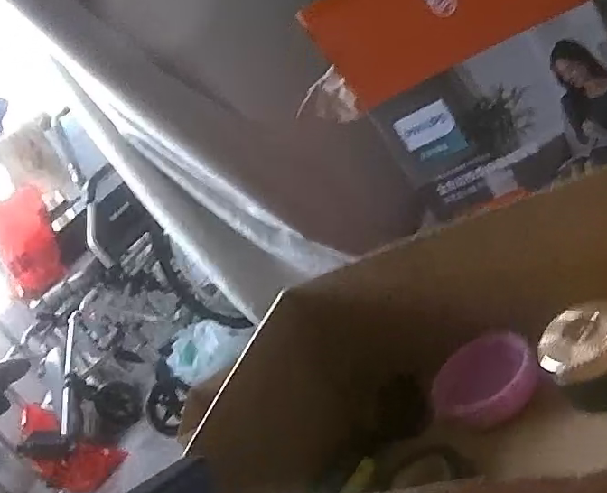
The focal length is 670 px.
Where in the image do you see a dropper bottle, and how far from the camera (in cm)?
I don't see any dropper bottle in this image.

Distance between the spot at 317,256 and the spot at 505,232 please
~102.3cm

Depth check: which is nearer the camera, the spot at 354,312 or the spot at 243,166?
The spot at 354,312 is closer to the camera.

Point to the gold-lidded dark jar, then give the depth in cm.
593,350, 31.9cm

Point to an orange printed carton, then give the depth in cm.
473,48, 96.3cm

